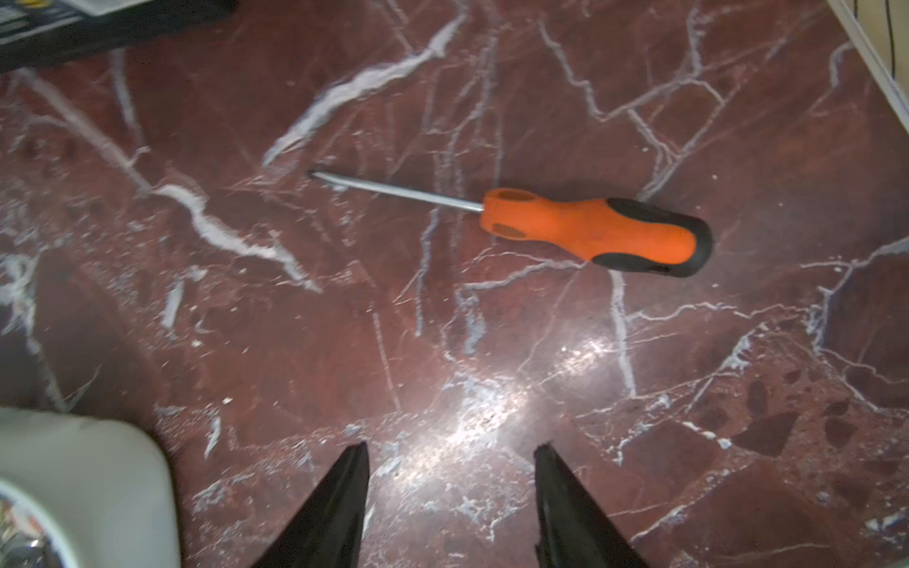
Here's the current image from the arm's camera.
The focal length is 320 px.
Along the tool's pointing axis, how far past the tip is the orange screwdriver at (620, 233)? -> 69 mm
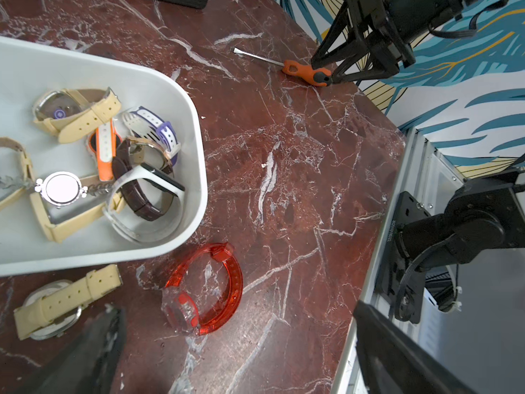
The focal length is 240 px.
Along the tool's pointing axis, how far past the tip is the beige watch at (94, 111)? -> 139 mm
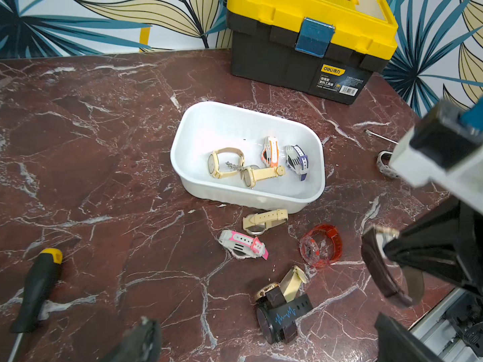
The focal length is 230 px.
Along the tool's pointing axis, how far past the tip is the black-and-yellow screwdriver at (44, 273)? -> 136 mm
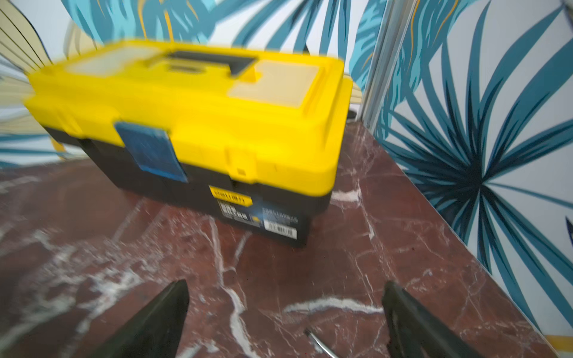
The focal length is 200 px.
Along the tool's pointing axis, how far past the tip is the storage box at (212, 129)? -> 106 mm
